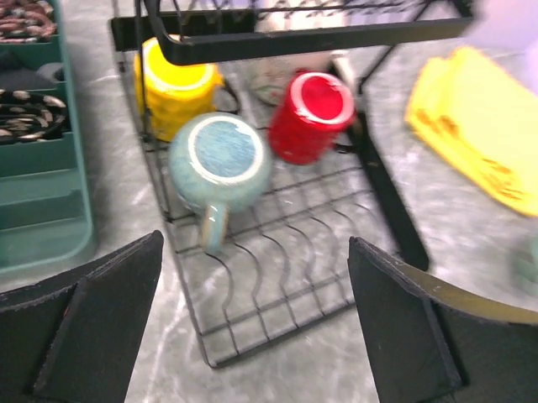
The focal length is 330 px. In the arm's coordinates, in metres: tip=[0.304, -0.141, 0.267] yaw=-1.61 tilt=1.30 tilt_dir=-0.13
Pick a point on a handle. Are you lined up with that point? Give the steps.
Handle: at (215, 218)
Spot straight below the gripper: (193, 302)
Offset right in the picture: about 0.004 m
Offset up in the picture: about 0.068 m
Picture right, in the arm's axes = (cos(yaw), sin(yaw)) = (cos(-1.61), sin(-1.61)) = (-0.039, -0.999)
Picture up, in the arm's axes = (-sin(yaw), cos(yaw)) = (0.999, -0.039)
Move = offset right * picture right + offset up * picture up = 0.004 * (-0.039, -0.999) + 0.068 * (0.999, -0.039) = (0.068, -0.007) m
New position = tip + move = (0.304, -0.141) + (0.068, -0.007) = (0.372, -0.148) m
Length of the move = sqrt(0.068^2 + (-0.007)^2) = 0.068 m
Lined up (within 0.02 m)? 0.068 >= 0.02, so no
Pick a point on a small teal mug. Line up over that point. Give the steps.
Small teal mug: at (219, 155)
Spot straight below the gripper: (193, 302)
Offset right in the picture: about 0.000 m
Offset up in the picture: about 0.124 m
Picture right, in the arm's axes = (cos(yaw), sin(yaw)) = (cos(-1.61), sin(-1.61)) = (-0.039, -0.999)
Picture up, in the arm's axes = (-sin(yaw), cos(yaw)) = (0.999, -0.039)
Move = offset right * picture right + offset up * picture up = 0.000 * (-0.039, -0.999) + 0.124 * (0.999, -0.039) = (0.124, -0.005) m
New position = tip + move = (0.304, -0.141) + (0.124, -0.005) = (0.428, -0.146) m
Length of the move = sqrt(0.124^2 + (-0.005)^2) = 0.124 m
Already lined up (within 0.02 m)? 0.124 >= 0.02, so no
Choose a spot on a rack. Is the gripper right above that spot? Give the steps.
Rack: at (277, 281)
Spot straight below the gripper: (193, 302)
Offset right in the picture: about 0.099 m
Offset up in the picture: about 0.030 m
Picture right, in the arm's axes = (cos(yaw), sin(yaw)) = (cos(-1.61), sin(-1.61)) = (-0.039, -0.999)
Picture up, in the arm's axes = (-sin(yaw), cos(yaw)) = (0.999, -0.039)
Move = offset right * picture right + offset up * picture up = 0.099 * (-0.039, -0.999) + 0.030 * (0.999, -0.039) = (0.026, -0.100) m
New position = tip + move = (0.304, -0.141) + (0.026, -0.100) = (0.330, -0.241) m
Length of the move = sqrt(0.026^2 + (-0.100)^2) = 0.103 m
Lined up (within 0.02 m)? 0.103 >= 0.02, so no
